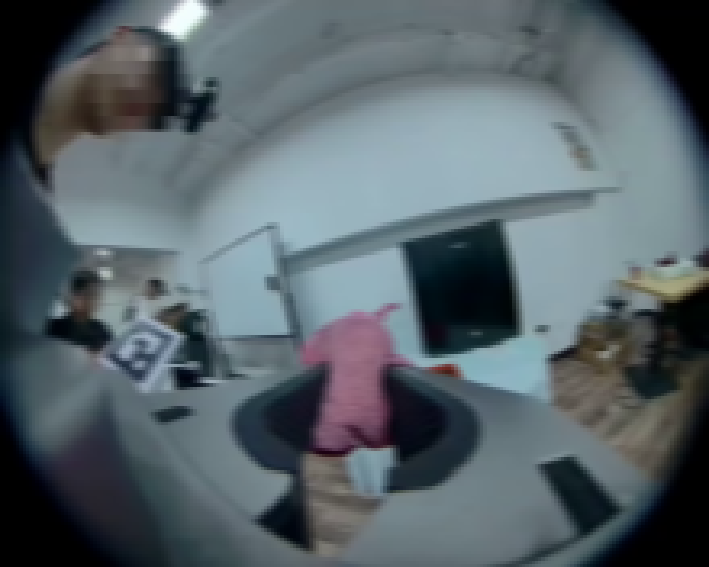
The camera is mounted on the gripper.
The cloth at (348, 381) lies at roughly 3.6 in from the camera.
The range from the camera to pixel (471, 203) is 36.1 in.
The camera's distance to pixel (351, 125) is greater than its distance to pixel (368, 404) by 40.4 in.
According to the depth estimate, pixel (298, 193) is 49.7 in from the camera.
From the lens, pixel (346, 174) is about 45.0 in away.
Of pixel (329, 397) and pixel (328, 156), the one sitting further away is pixel (328, 156).
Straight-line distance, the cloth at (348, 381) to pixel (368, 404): 0.7 in.
